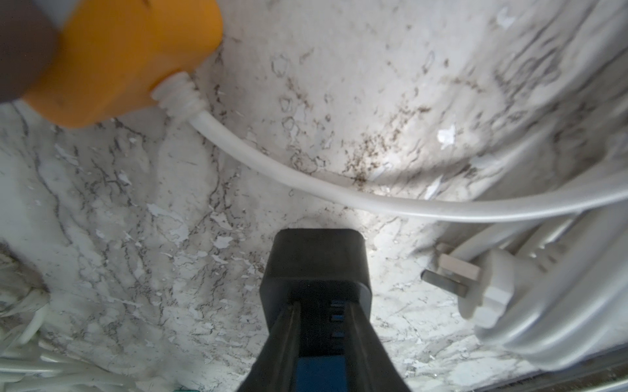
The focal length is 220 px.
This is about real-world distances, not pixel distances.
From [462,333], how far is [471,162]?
0.428ft

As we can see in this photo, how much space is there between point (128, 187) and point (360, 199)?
11.4 centimetres

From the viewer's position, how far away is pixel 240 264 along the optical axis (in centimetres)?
13.4

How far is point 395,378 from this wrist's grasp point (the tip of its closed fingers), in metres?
0.041

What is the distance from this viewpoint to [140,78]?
2.27 inches

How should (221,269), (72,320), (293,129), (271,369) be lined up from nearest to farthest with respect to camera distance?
(271,369), (293,129), (221,269), (72,320)

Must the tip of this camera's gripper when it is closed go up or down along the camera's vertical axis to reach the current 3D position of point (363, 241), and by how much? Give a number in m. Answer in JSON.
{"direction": "up", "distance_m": 0.029}

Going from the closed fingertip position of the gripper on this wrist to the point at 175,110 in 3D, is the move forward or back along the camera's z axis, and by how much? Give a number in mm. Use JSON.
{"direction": "back", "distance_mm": 23}

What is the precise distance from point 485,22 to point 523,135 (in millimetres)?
42

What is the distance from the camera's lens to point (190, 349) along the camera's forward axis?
0.201 m

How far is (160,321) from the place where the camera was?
179mm

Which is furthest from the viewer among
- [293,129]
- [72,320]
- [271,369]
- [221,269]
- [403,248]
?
[72,320]

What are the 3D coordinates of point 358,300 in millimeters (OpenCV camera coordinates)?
(18, 41, 91)

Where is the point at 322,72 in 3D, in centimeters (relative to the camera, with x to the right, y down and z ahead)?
(0.3, -4.0, 7.7)

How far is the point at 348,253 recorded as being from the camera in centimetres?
9.9

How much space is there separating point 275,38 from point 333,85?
24 mm

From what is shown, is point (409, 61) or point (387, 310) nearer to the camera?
point (409, 61)

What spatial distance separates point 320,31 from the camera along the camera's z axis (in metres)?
0.071

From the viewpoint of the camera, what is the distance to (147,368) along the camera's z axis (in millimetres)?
234

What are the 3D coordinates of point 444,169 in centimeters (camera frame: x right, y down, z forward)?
(5.4, -1.0, 9.2)

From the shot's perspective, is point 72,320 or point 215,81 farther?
point 72,320

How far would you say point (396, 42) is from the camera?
7.1 cm

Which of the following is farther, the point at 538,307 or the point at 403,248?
the point at 403,248

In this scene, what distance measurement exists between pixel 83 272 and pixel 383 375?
0.650 feet

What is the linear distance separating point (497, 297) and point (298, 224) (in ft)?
0.292

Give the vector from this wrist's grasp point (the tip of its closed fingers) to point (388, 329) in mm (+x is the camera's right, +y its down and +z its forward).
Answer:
(53, 42, 66)

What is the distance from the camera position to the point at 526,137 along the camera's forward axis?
83 millimetres
